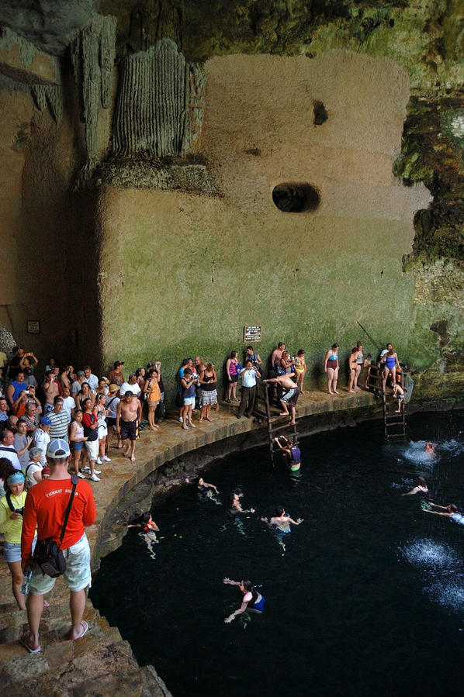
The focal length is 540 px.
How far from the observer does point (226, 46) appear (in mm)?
11922

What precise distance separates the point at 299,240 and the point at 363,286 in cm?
246

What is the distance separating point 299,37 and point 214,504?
10.5 meters

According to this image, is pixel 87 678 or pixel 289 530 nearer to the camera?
pixel 87 678

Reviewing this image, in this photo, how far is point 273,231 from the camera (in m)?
13.2

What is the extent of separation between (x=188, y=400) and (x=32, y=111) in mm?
7218

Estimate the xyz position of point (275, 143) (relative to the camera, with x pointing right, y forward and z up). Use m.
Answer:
(1.03, 12.95, 4.91)

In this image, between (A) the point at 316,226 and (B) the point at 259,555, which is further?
(A) the point at 316,226

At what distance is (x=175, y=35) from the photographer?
37.4ft

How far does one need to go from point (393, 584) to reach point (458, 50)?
12876 millimetres

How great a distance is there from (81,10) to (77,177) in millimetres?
3064

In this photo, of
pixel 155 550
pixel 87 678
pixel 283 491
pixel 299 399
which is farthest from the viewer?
pixel 299 399

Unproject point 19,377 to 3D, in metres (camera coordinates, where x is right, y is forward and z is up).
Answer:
(-3.73, 9.48, -0.52)

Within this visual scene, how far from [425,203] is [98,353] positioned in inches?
399

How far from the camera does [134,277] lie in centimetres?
1127

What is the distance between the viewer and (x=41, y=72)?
36.4 feet

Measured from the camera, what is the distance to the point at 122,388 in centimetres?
1014

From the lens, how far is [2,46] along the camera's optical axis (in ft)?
34.2

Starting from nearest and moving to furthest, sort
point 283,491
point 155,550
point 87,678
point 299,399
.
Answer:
point 87,678 < point 155,550 < point 283,491 < point 299,399

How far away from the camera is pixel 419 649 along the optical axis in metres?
6.91

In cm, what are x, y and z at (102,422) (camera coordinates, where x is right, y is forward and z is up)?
(-212, 887, -122)

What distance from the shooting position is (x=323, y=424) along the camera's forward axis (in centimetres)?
1470

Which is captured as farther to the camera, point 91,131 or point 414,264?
point 414,264
